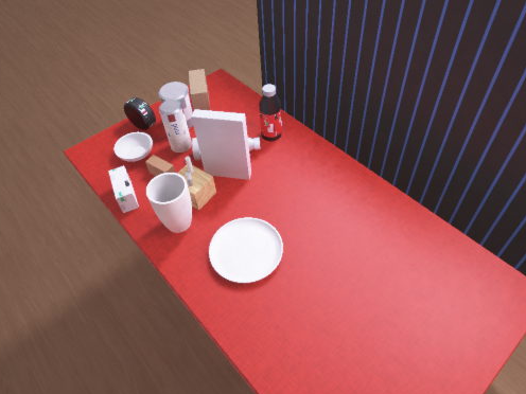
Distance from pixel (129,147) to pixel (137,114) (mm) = 86
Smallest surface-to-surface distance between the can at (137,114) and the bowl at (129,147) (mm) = 23
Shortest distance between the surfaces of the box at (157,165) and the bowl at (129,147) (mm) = 29
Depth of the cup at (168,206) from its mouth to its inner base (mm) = 113
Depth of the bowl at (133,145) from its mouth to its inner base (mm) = 28
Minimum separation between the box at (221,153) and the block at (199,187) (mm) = 26
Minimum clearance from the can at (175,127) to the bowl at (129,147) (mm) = 40
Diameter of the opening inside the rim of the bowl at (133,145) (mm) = 83
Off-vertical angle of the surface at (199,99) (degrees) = 1
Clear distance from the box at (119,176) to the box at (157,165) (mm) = 47
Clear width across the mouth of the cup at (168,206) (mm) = 71
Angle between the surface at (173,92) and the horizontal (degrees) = 1
